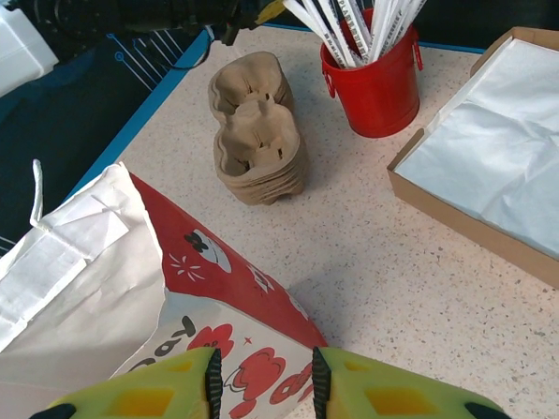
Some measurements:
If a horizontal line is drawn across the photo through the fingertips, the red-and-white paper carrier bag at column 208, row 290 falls above it.
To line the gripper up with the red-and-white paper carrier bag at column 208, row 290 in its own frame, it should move 30 mm left and 44 mm down.
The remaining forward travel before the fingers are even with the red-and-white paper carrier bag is 94 mm.
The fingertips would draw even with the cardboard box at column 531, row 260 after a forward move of 195 mm.
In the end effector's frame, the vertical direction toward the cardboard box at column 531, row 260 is down.
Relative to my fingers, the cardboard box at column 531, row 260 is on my right.
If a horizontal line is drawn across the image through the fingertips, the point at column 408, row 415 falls below it.
